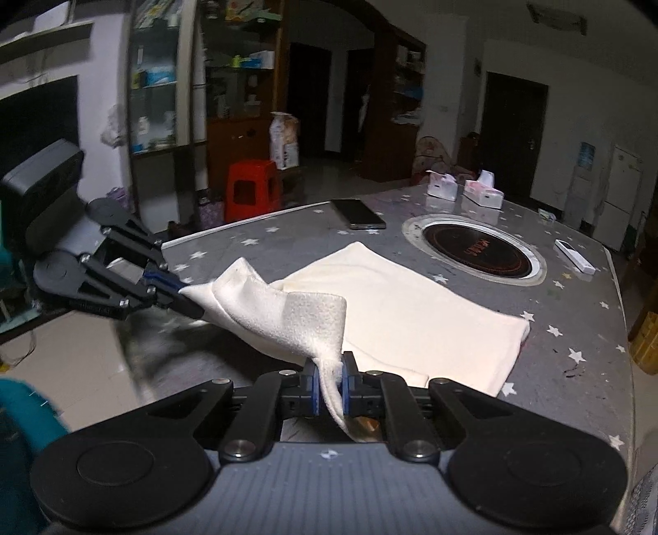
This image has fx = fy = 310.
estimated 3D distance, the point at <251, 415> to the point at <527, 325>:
0.36 metres
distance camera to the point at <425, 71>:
3.46 metres
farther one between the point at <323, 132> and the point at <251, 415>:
The point at <323, 132>
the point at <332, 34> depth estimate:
3.70 metres
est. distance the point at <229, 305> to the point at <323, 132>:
5.40 metres
